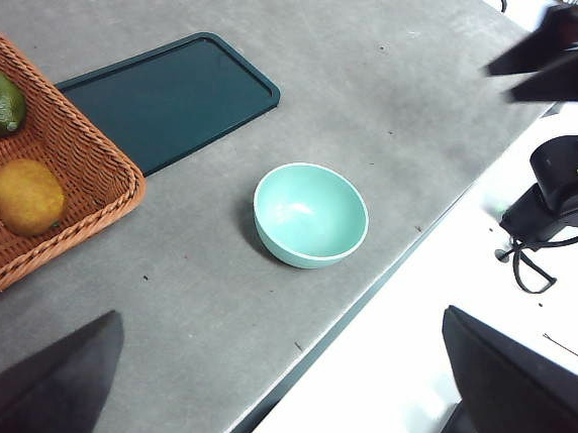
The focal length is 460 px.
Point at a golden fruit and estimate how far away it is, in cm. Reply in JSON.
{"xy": [24, 195], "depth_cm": 39.3}
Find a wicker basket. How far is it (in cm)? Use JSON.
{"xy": [106, 170], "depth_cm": 43.5}
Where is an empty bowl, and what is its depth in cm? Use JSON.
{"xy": [309, 216], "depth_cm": 51.5}
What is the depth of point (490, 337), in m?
0.101
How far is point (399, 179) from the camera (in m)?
0.595
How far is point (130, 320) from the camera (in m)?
0.408
